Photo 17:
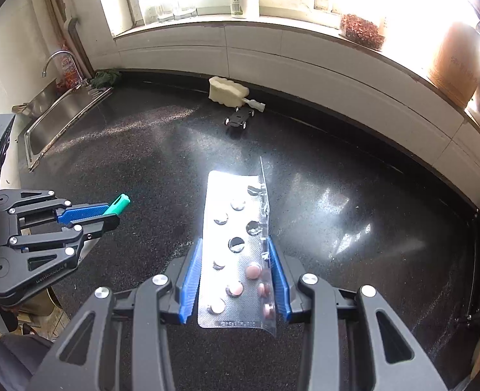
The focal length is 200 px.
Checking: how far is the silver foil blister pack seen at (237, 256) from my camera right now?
approx. 0.126 m
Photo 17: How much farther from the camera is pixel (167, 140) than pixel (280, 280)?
approx. 0.252 m
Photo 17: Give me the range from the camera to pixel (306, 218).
approx. 0.247 m
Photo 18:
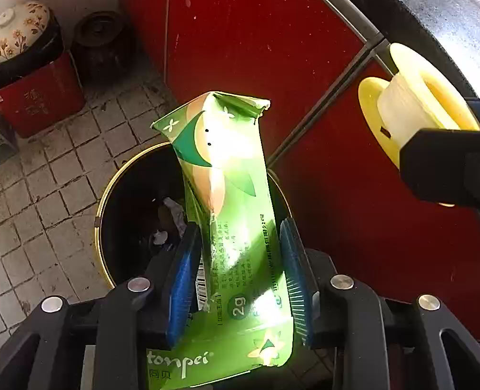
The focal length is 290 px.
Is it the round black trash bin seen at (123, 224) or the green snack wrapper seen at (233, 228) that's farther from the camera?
the round black trash bin
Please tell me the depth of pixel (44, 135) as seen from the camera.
approx. 0.791 m
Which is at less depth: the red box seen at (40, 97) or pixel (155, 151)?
pixel (155, 151)
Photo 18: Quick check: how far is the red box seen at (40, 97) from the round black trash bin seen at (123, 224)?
approx. 0.543 m
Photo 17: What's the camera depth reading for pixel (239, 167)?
approx. 0.294 m
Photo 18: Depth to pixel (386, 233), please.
approx. 0.330 m
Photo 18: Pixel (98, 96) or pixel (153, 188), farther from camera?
pixel (98, 96)
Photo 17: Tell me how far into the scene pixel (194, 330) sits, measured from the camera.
approx. 0.182 m
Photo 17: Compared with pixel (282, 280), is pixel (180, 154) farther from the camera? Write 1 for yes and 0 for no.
1
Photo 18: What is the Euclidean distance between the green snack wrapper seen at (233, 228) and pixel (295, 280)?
approx. 0.030 m
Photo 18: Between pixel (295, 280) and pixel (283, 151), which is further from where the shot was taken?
pixel (283, 151)
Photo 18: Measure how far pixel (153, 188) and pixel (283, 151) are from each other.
approx. 0.217 m
